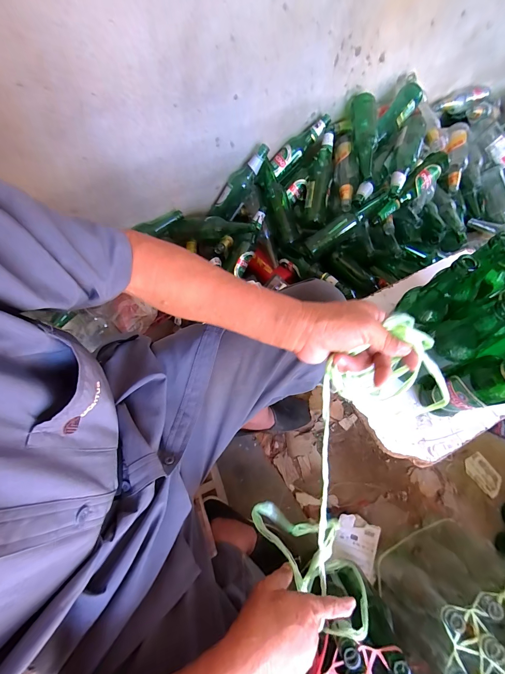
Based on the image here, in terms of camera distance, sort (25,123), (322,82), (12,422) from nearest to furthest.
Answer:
(12,422) → (25,123) → (322,82)

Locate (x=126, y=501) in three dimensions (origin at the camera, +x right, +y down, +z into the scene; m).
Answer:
(-0.143, 0.187, 0.332)

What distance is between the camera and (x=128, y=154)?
64.5 cm

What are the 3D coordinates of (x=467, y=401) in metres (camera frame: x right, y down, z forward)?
(0.327, 0.098, 0.444)

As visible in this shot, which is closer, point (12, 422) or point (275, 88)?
point (12, 422)

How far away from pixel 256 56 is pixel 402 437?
0.833 metres

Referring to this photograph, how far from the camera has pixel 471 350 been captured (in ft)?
1.355

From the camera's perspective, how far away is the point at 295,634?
12.15 inches

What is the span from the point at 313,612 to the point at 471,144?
126.9cm

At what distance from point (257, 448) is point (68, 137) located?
785 millimetres

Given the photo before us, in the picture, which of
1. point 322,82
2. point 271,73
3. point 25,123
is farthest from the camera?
point 322,82

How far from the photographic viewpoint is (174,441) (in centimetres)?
39.5

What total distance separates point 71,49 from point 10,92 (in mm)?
119

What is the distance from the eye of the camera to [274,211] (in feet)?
2.968

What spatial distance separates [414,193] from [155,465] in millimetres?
893

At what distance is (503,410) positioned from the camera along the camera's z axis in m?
0.541

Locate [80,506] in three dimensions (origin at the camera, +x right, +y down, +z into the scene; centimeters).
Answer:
(-15.1, 14.9, 25.6)

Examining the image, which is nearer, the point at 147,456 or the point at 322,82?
the point at 147,456

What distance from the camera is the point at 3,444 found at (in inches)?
8.00

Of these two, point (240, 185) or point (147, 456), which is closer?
point (147, 456)

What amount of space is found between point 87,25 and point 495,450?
1.227m

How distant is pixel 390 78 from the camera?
0.841 m

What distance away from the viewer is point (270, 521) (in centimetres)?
53.2
